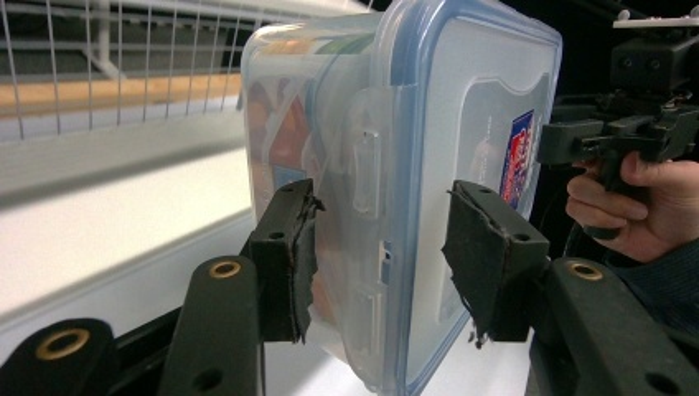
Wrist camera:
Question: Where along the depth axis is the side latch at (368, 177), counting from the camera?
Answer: approximately 3.8 inches

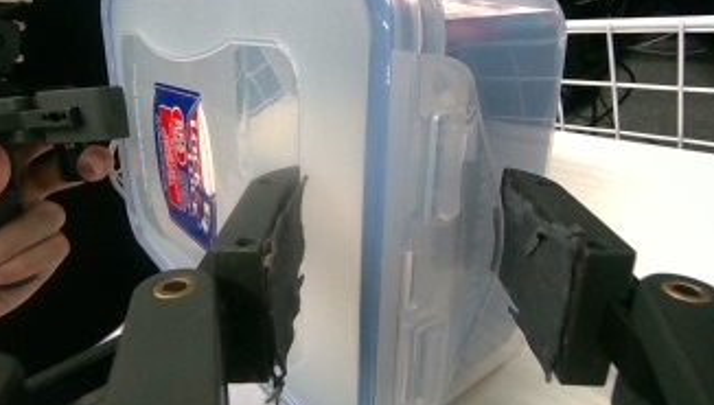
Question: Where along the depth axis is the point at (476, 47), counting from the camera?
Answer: approximately 3.7 inches

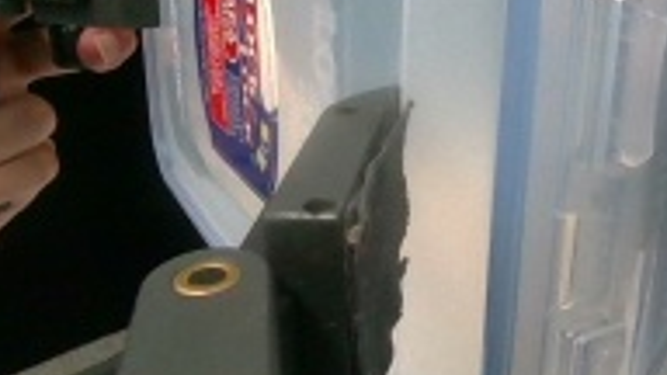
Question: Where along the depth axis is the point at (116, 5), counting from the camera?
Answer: approximately 8.9 inches

